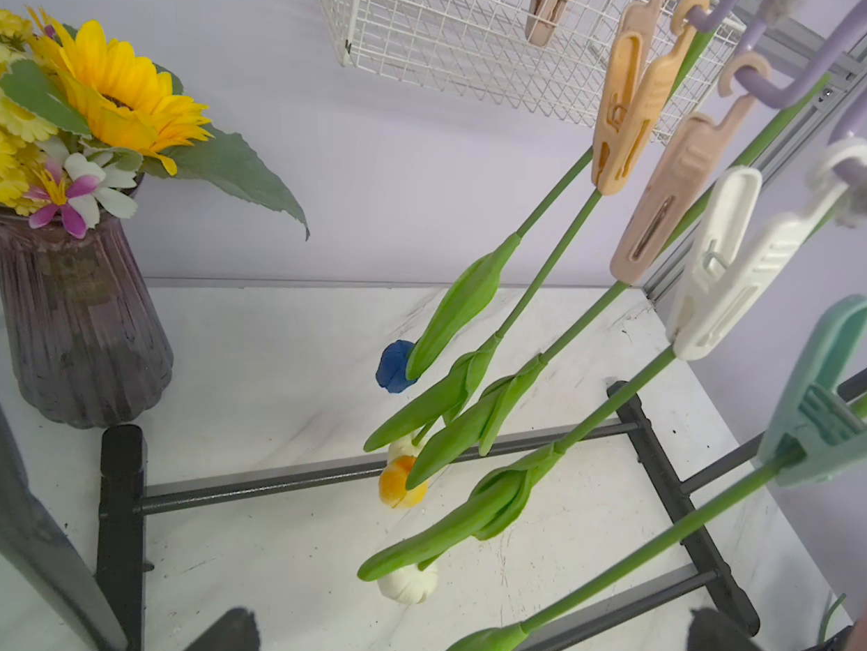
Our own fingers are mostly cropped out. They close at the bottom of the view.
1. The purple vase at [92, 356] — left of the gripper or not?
yes
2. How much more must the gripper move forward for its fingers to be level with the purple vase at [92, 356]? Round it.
Still 0.24 m.
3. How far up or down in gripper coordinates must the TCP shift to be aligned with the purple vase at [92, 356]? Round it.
It's 0.06 m down in the gripper's frame.
